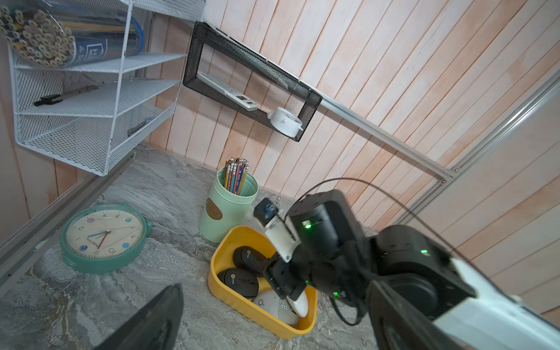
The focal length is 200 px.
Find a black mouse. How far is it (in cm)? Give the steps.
Position in the image: (238, 278)
Endpoints: (224, 269), (258, 291)
Apparent size = sqrt((258 - 224)**2 + (291 - 269)**2) = 40 px
Actual size ~ 8.2 cm
Depth = focal length * actual size / apparent size = 200 * 8.2 / 40 = 41.0 cm
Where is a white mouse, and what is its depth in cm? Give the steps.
Position in the image: (269, 302)
Endpoints: (259, 293), (298, 320)
Apparent size = sqrt((298 - 259)**2 + (320 - 293)**2) = 47 px
Actual size ~ 9.4 cm
Depth = focal length * actual size / apparent size = 200 * 9.4 / 47 = 40.0 cm
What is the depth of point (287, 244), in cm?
28.7
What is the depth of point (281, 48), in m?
0.551
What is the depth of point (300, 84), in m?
0.489
